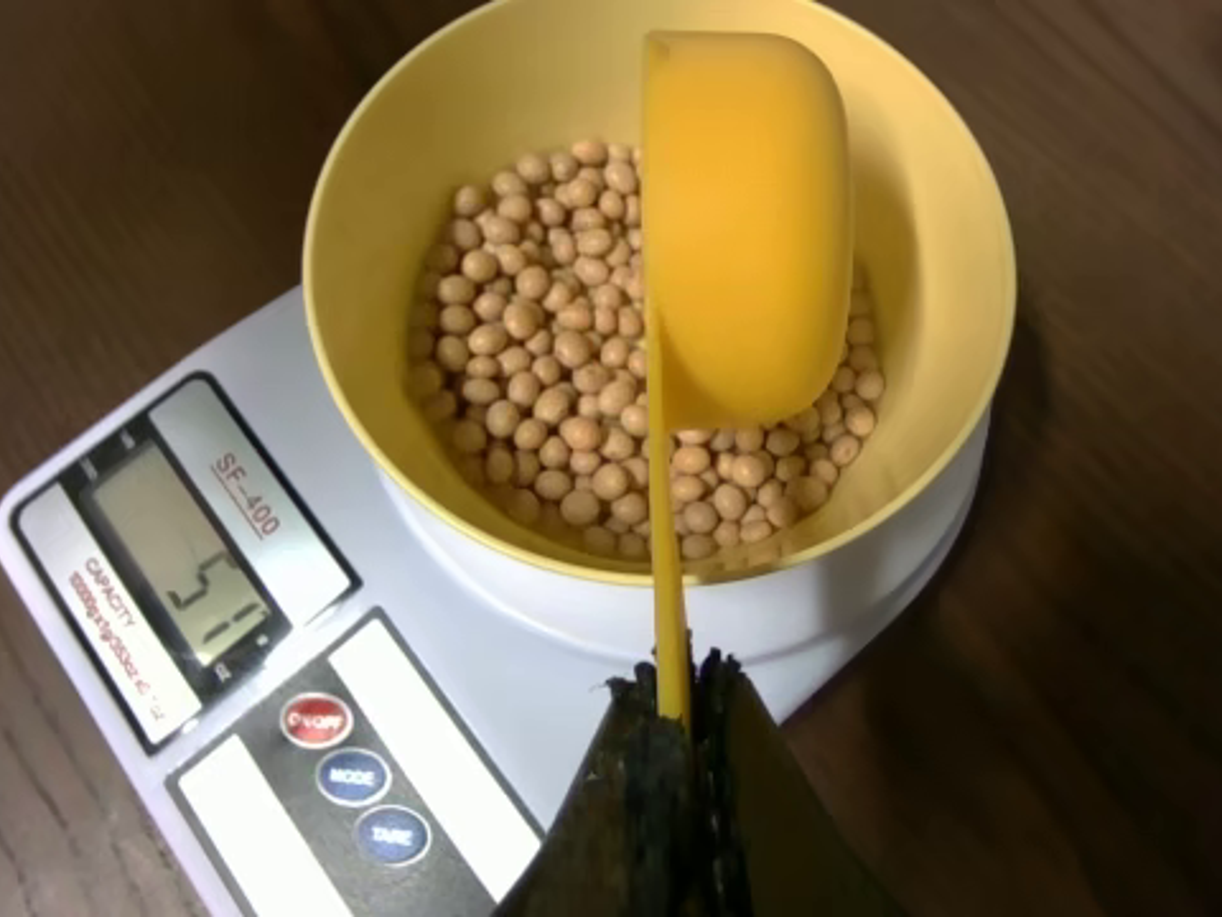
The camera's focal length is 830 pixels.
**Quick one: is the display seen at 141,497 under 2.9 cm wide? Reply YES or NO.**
YES

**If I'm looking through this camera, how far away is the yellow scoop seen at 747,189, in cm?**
10.8

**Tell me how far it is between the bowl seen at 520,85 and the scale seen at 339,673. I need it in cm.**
12.6

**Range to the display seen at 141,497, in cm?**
18.6

